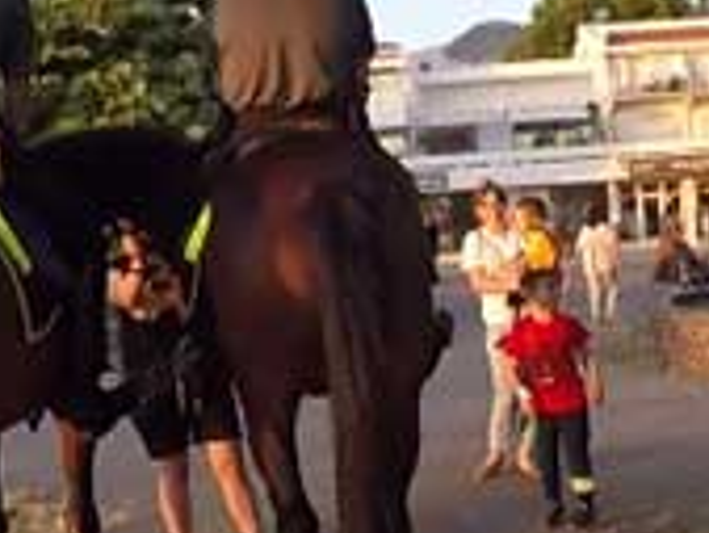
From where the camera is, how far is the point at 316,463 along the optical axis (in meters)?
11.8

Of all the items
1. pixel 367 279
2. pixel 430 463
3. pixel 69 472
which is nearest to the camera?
pixel 367 279

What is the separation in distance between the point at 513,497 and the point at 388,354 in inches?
174

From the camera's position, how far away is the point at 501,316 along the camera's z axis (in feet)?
34.8

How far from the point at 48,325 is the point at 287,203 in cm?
77

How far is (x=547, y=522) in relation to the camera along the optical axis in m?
9.14

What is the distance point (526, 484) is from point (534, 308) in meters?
1.43

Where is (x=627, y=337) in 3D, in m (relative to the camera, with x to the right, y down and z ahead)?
(2.70, 0.71, 20.04)

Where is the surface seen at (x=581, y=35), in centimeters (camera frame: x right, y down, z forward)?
(843, -858, 7569)

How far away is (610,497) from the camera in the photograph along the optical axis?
9.93 meters

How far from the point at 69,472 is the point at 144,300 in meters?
0.81

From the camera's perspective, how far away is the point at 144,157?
668 cm

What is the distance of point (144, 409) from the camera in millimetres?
6921

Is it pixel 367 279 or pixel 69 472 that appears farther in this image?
pixel 69 472

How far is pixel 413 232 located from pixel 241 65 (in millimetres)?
817

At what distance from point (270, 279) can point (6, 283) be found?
0.80 m

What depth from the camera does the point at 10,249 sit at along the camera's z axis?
5458mm

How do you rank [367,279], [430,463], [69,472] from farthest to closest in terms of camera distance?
[430,463] → [69,472] → [367,279]

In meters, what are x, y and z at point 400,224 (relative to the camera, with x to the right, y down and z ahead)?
(0.14, -0.12, 6.00)

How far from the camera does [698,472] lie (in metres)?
10.7

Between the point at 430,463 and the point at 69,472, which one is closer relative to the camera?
the point at 69,472

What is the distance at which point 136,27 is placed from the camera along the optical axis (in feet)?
53.4
